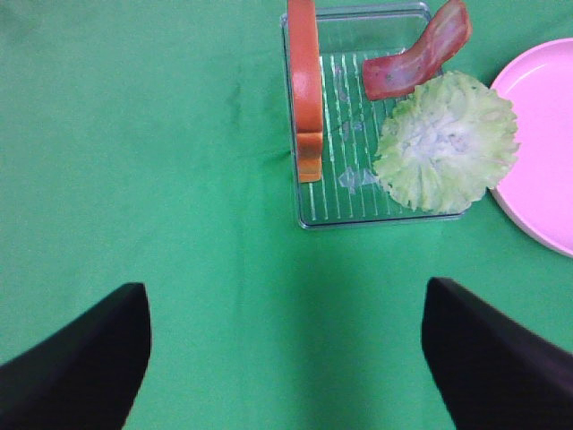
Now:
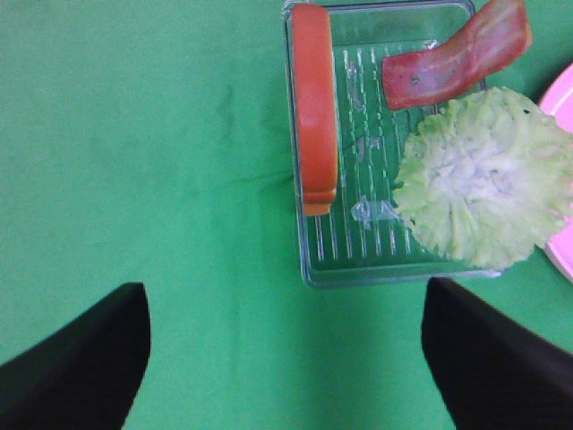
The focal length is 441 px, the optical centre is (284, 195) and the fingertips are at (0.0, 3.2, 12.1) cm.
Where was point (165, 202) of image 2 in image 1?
[182, 173]
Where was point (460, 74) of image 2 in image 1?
[423, 69]
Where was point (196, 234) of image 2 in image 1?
[207, 198]
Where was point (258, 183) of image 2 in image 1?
[260, 157]
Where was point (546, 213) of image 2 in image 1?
[494, 163]
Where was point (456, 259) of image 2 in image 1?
[425, 209]
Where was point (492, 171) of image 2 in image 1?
[450, 135]
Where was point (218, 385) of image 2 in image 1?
[225, 326]
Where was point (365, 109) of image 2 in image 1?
[349, 100]
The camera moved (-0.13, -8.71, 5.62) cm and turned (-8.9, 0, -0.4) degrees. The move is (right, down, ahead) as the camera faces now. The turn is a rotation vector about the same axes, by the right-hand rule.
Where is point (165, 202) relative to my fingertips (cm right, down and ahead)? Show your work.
Same point in image 1: (182, 173)
Lens distortion: small
With the camera's turn undone = (182, 173) rotated by (8.9, 0, 0.4) degrees = (180, 102)
Parallax in y = 102 − 202 = -100 px
Pixels from centre = 102 − 195 = -93 px
Depth = (focal length × move down − pixels from centre × move ahead) ÷ parallax = (441 × (-8.71) − (-93) × 5.62) ÷ (-100) = (-3841.11 − (-522.66)) ÷ (-100) = -3318.45 ÷ (-100) = 33.2 cm
Right of the camera = (x − centre x) × depth ÷ focal length = (165 − 284) × 33.2 ÷ 441 = -9.0 cm
Down from the camera = (y − centre y) × depth ÷ focal length = (202 − 195) × 33.2 ÷ 441 = 0.5 cm
From the fingertips = (right, down, depth) − fingertips = (-9.0, 0.5, 33.2) − (0.0, 3.2, 12.1) = (-9.0, -2.7, 21.1) cm
Between the fingers? no
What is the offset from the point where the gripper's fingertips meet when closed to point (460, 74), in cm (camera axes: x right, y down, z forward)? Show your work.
Same point in image 1: (423, 69)
Lens distortion: small
With the camera's turn undone = (423, 69) rotated by (8.9, 0, 0.4) degrees = (432, -8)
Parallax in y = -8 − 74 = -82 px
Pixels from centre = -8 − 195 = -203 px
Depth = (focal length × move down − pixels from centre × move ahead) ÷ parallax = (441 × (-8.71) − (-203) × 5.62) ÷ (-82) = (-3841.11 − (-1140.86)) ÷ (-82) = -2700.25 ÷ (-82) = 32.9 cm
Right of the camera ≈ 13.0 cm
Down from the camera ≈ -8.9 cm
From the fingertips = (right, down, depth) − fingertips = (13.0, -8.9, 32.9) − (0.0, 3.2, 12.1) = (13.0, -12.1, 20.8) cm
Between the fingers? no
